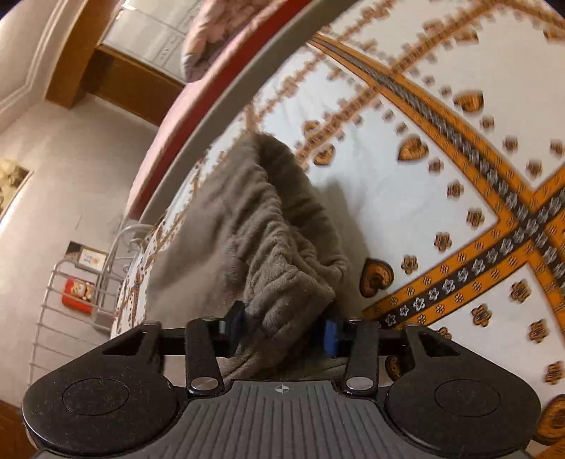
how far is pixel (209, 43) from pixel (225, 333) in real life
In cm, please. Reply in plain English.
Roughly 129.4 centimeters.
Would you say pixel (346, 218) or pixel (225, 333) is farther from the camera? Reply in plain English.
That's pixel (346, 218).
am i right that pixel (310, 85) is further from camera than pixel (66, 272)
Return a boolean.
false
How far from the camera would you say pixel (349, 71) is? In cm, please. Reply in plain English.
I'd say 26.5 centimeters.
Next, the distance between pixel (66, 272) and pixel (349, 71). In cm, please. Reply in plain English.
~273.0 centimeters
